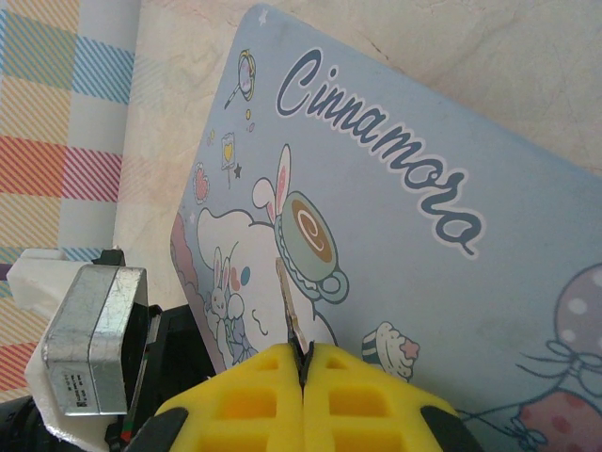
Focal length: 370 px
the point at (345, 413) range from camera: 73 millimetres
depth separation the point at (470, 155) to the tiny silver-tipped key at (289, 305): 42 millimetres
nearer to lens (the point at (257, 99) / the point at (322, 149)): the point at (322, 149)
the point at (485, 266) camera range: 68 millimetres
the point at (315, 104) depth (from camera): 110 millimetres
distance from camera to the point at (20, 103): 556 millimetres
straight-line distance the point at (322, 149) to the tiny silver-tipped key at (289, 305): 48 millimetres
